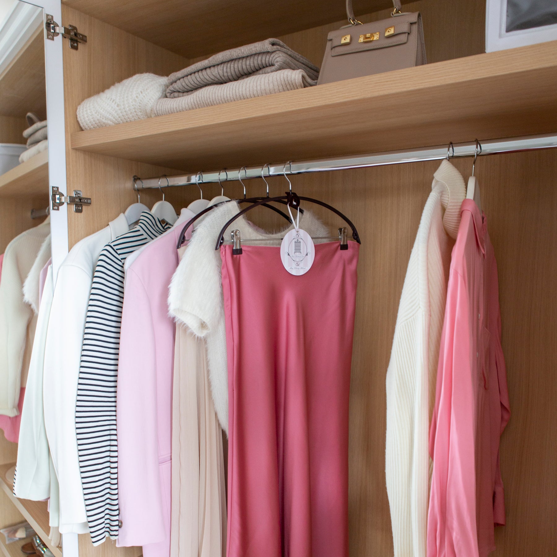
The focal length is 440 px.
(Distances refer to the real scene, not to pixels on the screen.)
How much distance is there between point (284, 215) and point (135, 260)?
409mm

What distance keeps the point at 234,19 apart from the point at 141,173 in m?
0.49

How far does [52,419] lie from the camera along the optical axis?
1.01m

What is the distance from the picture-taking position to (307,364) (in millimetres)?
1012

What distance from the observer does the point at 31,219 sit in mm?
1108

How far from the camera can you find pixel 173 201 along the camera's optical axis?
1.47 meters

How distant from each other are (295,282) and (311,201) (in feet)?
0.81

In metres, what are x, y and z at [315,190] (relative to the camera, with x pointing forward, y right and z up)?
(1.25, 0.10, 0.25)

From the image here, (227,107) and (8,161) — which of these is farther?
(8,161)

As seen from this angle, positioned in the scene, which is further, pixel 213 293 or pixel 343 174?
pixel 343 174

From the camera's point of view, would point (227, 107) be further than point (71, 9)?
No

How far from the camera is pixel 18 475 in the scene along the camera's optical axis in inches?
42.0

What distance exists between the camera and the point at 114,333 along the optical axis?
3.41ft

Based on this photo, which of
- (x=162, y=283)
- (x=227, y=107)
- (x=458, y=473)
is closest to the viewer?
(x=458, y=473)

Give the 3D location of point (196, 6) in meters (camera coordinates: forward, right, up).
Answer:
(1.11, -0.21, 0.68)

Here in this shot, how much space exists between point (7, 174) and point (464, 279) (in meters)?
1.04

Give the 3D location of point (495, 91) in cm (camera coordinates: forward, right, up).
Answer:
(66, 32, 28)

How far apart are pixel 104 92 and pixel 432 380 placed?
100 centimetres

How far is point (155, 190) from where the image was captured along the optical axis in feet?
4.46

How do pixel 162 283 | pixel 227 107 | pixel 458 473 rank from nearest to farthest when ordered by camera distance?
pixel 458 473, pixel 227 107, pixel 162 283

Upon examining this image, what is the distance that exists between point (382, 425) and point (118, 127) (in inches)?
39.3

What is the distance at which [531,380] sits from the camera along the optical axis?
984 millimetres

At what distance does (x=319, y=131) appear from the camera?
35.7 inches
